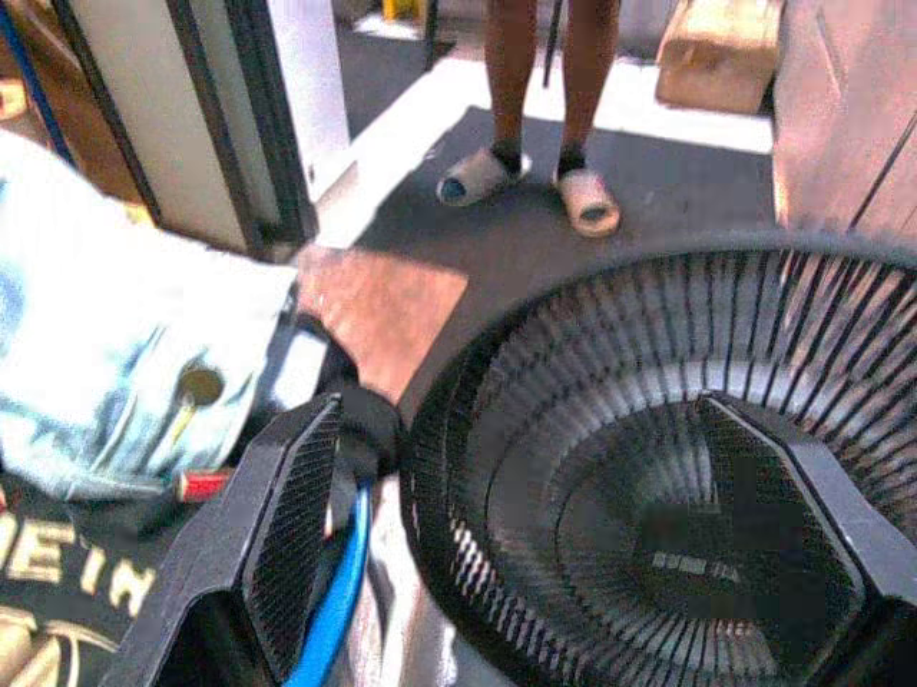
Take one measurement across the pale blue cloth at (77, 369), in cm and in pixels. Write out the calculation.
Physical size ≈ 11.5 cm
Endpoints: (25, 477), (147, 226)
Size in the image = √((147 - 25)² + (477 - 226)²) = 279 px
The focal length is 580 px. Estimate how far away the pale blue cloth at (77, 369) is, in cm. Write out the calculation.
Depth = focal length · physical size / size in the image = 580 · 11.5 / 279 = 23.9 cm
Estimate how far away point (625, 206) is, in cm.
123.1
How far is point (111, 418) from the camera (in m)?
0.22
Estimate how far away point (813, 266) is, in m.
0.21
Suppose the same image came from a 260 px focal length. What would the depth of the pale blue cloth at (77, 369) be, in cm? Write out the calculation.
Depth = focal length · physical size / size in the image = 260 · 11.5 / 279 = 10.7 cm
